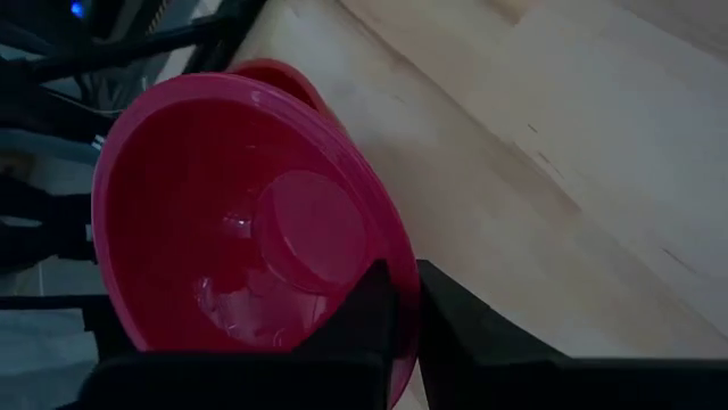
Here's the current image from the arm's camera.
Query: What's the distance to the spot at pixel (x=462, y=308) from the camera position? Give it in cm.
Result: 7.3 centimetres
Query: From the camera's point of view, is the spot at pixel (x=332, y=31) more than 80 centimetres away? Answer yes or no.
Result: no
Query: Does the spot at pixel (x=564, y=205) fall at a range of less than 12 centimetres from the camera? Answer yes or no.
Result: no
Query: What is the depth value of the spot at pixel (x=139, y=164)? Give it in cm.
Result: 12.3 centimetres
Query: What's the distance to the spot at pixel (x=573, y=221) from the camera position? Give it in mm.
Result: 243 millimetres
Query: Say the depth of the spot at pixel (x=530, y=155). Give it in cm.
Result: 26.6 centimetres
